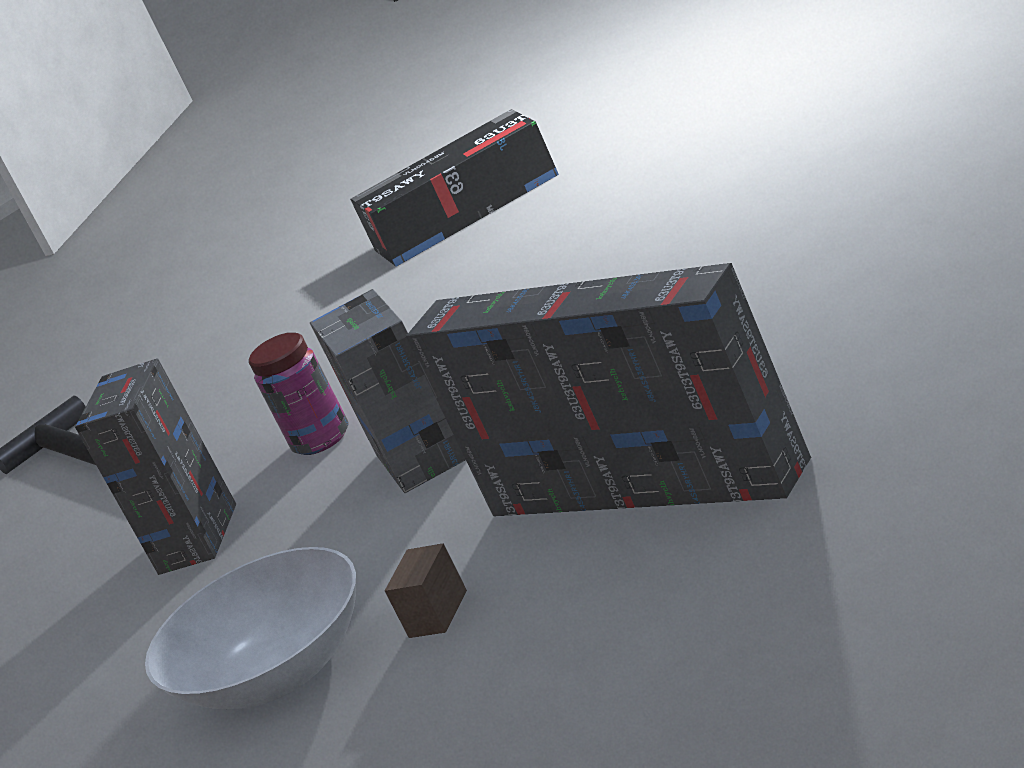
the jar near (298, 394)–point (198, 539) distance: 0.17 meters
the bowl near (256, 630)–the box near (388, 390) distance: 0.25 meters
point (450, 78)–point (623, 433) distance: 1.24 meters
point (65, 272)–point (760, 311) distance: 1.16 meters
